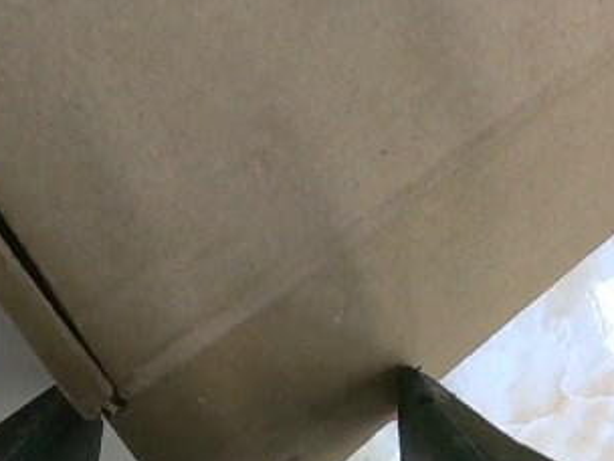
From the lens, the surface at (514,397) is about 205 millimeters away.
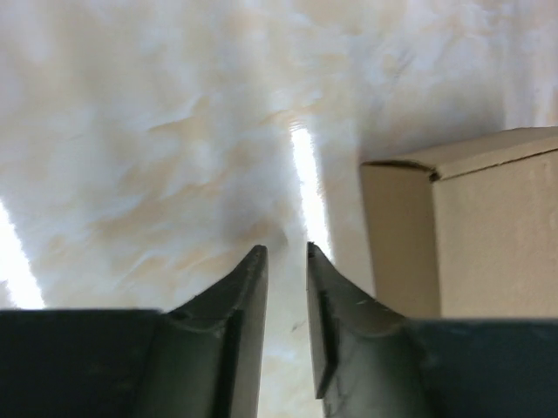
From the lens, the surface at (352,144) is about 166 millimeters away.
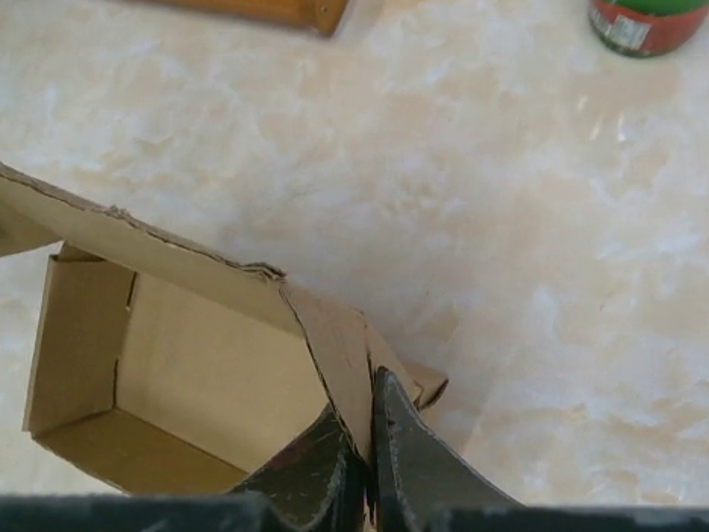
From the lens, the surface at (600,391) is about 273 millimeters away.
